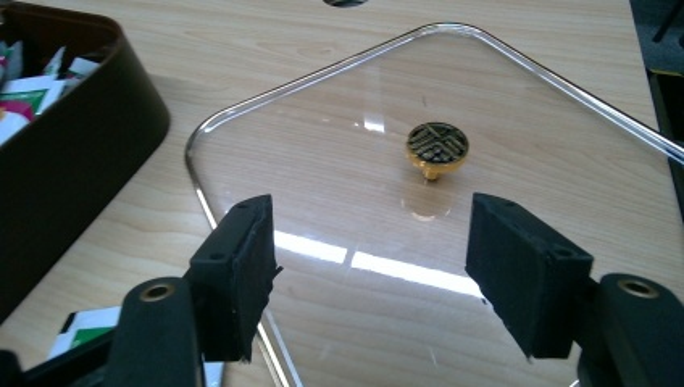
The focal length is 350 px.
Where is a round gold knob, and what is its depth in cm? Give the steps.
Location: (437, 141)
Endpoints: (412, 160), (464, 134)
Apparent size = √((464 − 412)² + (160 − 134)²) = 58 px
Actual size ≈ 3.2 cm
Distance from the camera = focal length × actual size ÷ apparent size = 350 × 3.2 ÷ 58 = 19.3 cm
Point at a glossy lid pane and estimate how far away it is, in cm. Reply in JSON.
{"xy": [381, 318], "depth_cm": 16.4}
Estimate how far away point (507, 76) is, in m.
0.258
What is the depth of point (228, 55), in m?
0.295
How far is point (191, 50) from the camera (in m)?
0.303
